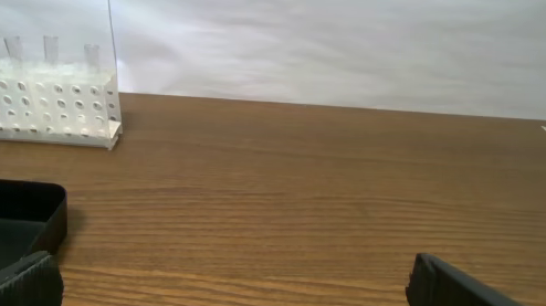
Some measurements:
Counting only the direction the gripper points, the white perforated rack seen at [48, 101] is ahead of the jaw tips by 322 mm.
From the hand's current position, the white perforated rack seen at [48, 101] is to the left.
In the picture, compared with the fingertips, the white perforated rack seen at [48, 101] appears higher.
